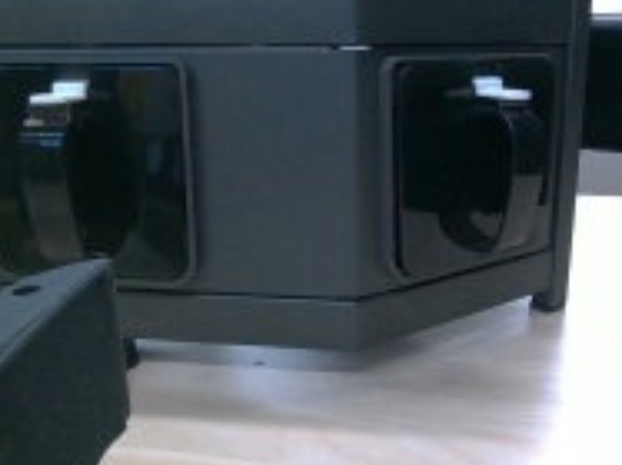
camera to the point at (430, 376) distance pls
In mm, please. ~317 millimetres.
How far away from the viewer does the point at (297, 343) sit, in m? ~0.307 metres.
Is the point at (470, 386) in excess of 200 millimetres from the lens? Yes.
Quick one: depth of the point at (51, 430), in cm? ~8.1 centimetres.
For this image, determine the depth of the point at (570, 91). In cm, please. ~32.9 centimetres.
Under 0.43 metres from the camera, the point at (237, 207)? Yes.
